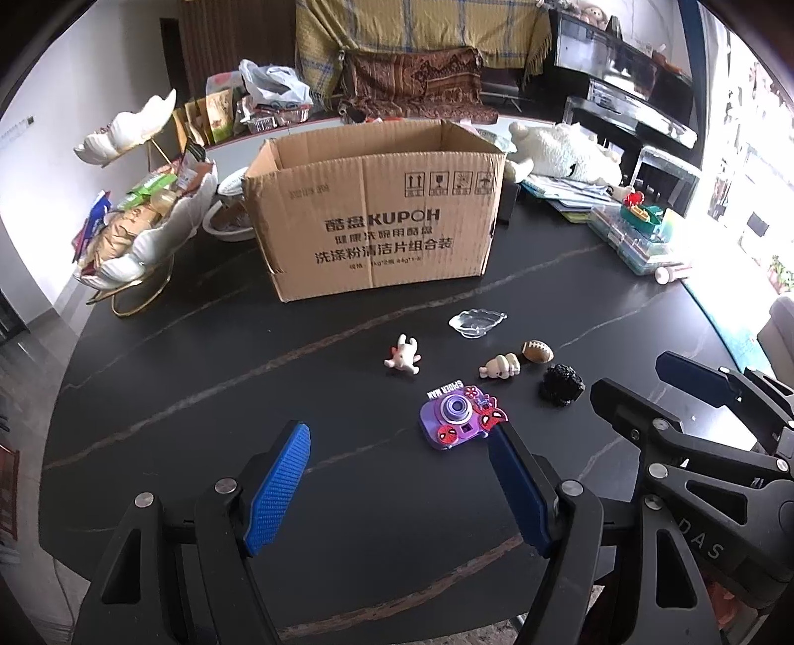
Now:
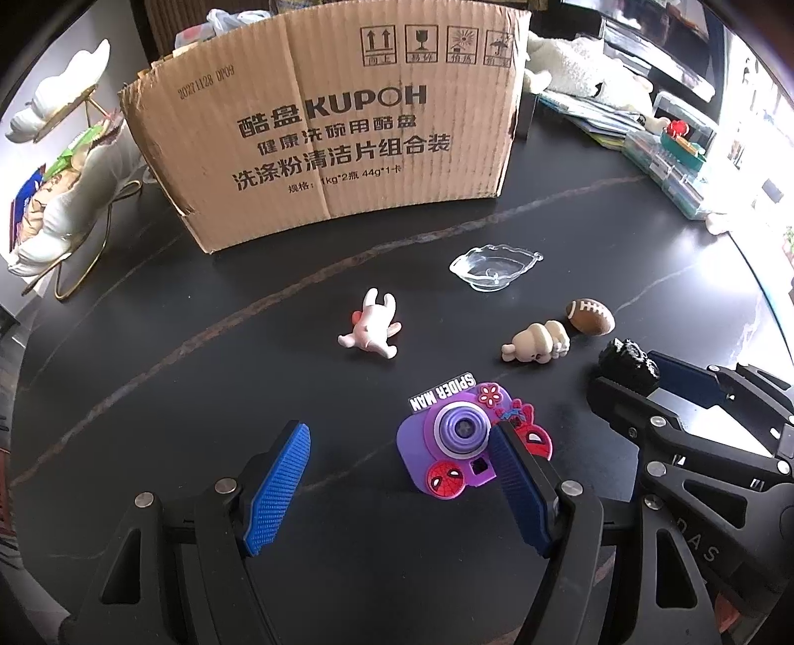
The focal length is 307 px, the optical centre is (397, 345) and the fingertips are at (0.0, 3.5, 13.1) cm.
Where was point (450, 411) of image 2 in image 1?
[450, 398]
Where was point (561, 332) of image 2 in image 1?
[514, 359]
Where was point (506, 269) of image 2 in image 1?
[484, 324]
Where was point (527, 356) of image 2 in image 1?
[494, 374]
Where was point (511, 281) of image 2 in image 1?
[487, 331]
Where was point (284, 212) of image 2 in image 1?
[343, 280]
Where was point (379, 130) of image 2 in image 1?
[410, 235]
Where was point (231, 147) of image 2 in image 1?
[317, 235]
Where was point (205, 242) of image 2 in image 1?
[283, 294]
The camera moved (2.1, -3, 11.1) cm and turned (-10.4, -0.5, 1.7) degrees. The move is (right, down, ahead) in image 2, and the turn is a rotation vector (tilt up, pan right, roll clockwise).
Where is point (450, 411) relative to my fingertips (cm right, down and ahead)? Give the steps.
Match in image 1: (450, 398)
Lens distortion: small
Corrected for the turn = (450, 398) rotated by (10.4, 0.5, -1.7) degrees = (453, 340)
Disparity in y = 340 − 411 = -71 px
Pixels from centre = 340 − 345 = -5 px
Depth = (focal length × move down − pixels from centre × move ahead) / disparity = (307 × (-3) − (-5) × 11.1) / (-71) = (-921 − (-55.5)) / (-71) = -865.5 / (-71) = 12.2 cm
Right of the camera = (x − centre x) × depth / focal length = (450 − 397) × 12.2 / 307 = 2.1 cm
Down from the camera = (y − centre y) × depth / focal length = (411 − 345) × 12.2 / 307 = 2.6 cm
From the fingertips = (right, down, depth) − fingertips = (2.1, 2.6, 12.2) − (0.0, 3.5, 13.1) = (2.1, -0.9, -0.9) cm
Is that point where the fingertips would close? maybe
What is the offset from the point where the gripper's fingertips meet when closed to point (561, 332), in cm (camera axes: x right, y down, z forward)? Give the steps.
Match in image 1: (514, 359)
Lens distortion: too large to triangulate
Depth ≈ 14.1 cm
Right of the camera ≈ 8.4 cm
Down from the camera ≈ -0.7 cm
From the fingertips = (right, down, depth) − fingertips = (8.4, -0.7, 14.1) − (0.0, 3.5, 13.1) = (8.4, -4.2, 1.0) cm
Is that point where the fingertips would close? no
